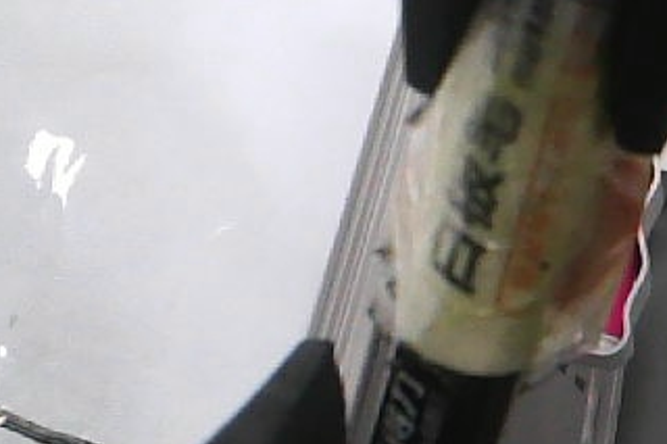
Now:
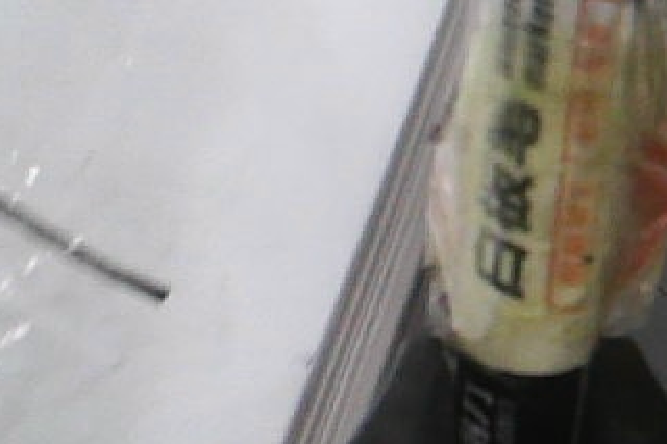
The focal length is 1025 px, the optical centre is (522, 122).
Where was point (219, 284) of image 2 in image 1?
[156, 433]
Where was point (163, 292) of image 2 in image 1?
out of view
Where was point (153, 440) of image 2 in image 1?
out of view
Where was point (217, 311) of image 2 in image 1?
out of view
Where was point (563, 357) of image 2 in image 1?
moved
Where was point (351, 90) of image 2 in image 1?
[278, 216]
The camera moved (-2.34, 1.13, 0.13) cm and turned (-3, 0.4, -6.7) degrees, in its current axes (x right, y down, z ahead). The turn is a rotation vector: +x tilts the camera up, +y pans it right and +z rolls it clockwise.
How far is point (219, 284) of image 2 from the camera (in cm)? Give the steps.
Match in image 1: (156, 433)
Lens distortion: small
With the camera's turn undone = (156, 433) rotated by (3, -0.4, 6.7) degrees = (122, 332)
Disparity in x = 122 - 219 = -97 px
Pixels from centre = 122 - 522 = -400 px
Depth = (focal length * move right - pixels from centre * move ahead) / disparity = (1025 * (-2.34) - (-400) * 0.13) / (-97) = (-2398.5 - (-52)) / (-97) = -2346.5 / (-97) = 24.2 cm
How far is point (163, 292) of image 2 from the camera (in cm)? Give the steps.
Match in image 1: out of view, so can't triangulate
Depth by eye ~ 24.1 cm
